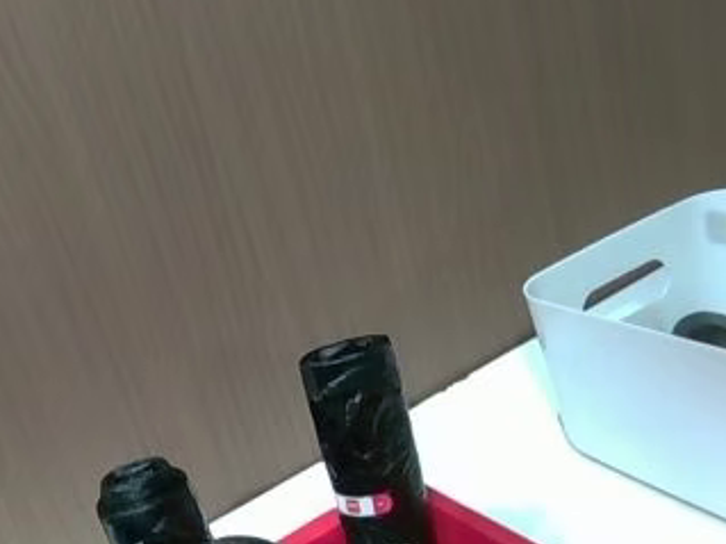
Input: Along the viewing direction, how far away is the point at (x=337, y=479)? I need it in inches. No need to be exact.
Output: Roughly 17 inches.
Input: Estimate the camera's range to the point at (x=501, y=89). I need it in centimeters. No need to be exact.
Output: Somewhere near 72 centimeters.
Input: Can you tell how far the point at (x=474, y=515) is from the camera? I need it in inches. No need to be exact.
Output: Estimated at 18 inches.
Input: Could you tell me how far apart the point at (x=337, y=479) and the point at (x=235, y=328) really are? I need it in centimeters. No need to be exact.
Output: Best guess: 20 centimeters.
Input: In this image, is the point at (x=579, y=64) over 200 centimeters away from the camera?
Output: no
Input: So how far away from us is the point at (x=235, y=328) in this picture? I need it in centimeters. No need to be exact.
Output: That's 62 centimeters.
